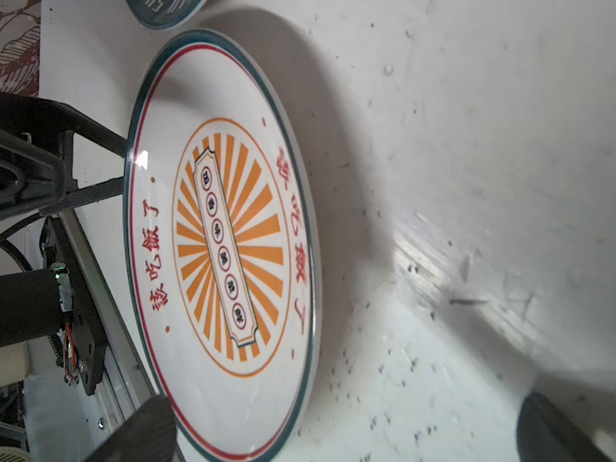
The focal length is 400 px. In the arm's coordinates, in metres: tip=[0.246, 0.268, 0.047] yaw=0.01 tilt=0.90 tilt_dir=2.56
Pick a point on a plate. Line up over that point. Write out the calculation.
Plate: pixel (220, 230)
Spot straight below the gripper: (421, 369)
Error right in the image ≈ -0.108 m
Error up in the image ≈ 0.030 m
Image right, in the arm's axes = (cos(yaw), sin(yaw)) = (cos(0.01), sin(0.01)) = (1.000, 0.010)
Image up, in the arm's axes = (-sin(yaw), cos(yaw)) = (-0.010, 1.000)
Move = error right × image right + error up × image up = -0.108 × (1.000, 0.010) + 0.030 × (-0.010, 1.000) = (-0.108, 0.029) m
Target = tip + move = (0.246, 0.268) + (-0.108, 0.029) = (0.138, 0.297) m
Length of the move = √((-0.108)² + 0.029²) = 0.112 m
Lined up before the move (within 0.02 m)? 0.112 ≥ 0.02, so no
